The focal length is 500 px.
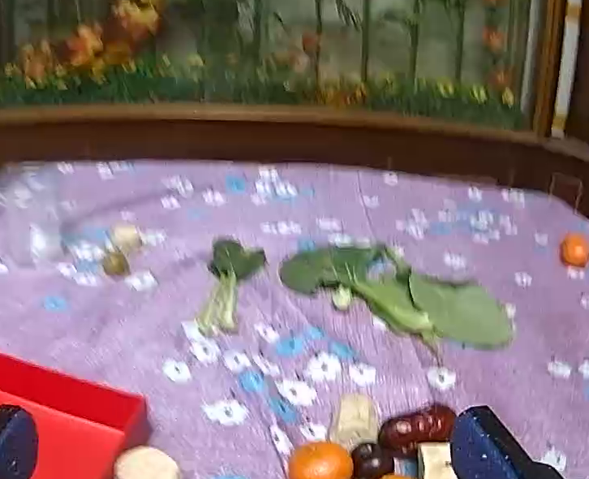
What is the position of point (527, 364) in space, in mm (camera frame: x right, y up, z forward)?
(192, -98, 366)

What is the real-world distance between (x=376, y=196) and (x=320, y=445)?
482 mm

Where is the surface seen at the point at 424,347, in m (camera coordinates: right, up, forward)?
(0.103, -0.084, 0.376)

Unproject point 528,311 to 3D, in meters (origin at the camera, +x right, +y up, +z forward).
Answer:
(0.229, -0.067, 0.445)

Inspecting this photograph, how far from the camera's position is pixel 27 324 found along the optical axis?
346mm

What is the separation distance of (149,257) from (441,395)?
29.4 cm

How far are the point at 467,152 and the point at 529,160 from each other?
0.228 m

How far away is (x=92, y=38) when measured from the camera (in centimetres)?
122.7

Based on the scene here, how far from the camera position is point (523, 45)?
54.95 inches

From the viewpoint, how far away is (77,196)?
0.588m

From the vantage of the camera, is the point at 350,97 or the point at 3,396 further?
the point at 350,97

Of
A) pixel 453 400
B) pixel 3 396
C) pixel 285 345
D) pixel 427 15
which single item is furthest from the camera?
pixel 427 15

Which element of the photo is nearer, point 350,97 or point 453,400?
point 453,400

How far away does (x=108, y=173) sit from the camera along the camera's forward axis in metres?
0.667

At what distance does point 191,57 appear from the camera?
1.327m

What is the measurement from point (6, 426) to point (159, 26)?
136.8cm

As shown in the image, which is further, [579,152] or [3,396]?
[579,152]

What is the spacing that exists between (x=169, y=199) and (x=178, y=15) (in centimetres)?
88.1

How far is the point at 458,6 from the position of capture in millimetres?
1352

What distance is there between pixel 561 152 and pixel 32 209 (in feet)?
4.896

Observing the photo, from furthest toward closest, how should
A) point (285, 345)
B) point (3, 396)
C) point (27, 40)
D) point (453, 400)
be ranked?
point (27, 40) → point (285, 345) → point (453, 400) → point (3, 396)

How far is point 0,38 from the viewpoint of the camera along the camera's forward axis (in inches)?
47.81

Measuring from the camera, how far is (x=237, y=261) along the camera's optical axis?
1.527 feet
